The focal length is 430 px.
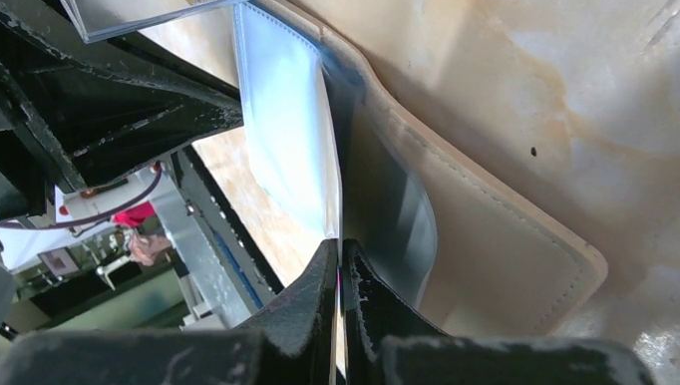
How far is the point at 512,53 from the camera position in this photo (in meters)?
0.083

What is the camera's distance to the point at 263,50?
0.160m

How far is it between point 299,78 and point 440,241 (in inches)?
2.96

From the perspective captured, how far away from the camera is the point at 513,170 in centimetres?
9.5

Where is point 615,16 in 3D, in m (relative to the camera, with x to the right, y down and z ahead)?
(0.043, -0.028, 0.065)

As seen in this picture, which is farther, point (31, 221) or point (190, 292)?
point (190, 292)

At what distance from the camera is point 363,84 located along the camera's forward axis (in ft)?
0.408

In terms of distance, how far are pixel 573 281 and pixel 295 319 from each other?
60 mm

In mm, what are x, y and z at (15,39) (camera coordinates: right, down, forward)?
(-102, -48, 137)

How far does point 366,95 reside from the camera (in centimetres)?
12.6

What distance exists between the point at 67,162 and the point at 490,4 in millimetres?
165

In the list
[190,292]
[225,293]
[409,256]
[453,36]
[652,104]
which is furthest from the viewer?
[190,292]

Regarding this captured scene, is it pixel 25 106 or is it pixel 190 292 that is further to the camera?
pixel 190 292

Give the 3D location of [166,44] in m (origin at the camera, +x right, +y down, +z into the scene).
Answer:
(-0.125, -0.106, 0.311)

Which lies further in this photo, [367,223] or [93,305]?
[93,305]

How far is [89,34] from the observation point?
0.113 m

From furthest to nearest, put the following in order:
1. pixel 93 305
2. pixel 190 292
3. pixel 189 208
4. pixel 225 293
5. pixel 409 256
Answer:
pixel 93 305
pixel 190 292
pixel 225 293
pixel 189 208
pixel 409 256

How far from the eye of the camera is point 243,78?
18.1 centimetres

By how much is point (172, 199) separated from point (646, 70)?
2.019 ft

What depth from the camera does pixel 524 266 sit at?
0.102 metres

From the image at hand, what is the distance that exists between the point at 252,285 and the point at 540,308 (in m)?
0.335

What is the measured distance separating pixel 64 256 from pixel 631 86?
403.4 centimetres

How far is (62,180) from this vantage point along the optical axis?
0.179 metres
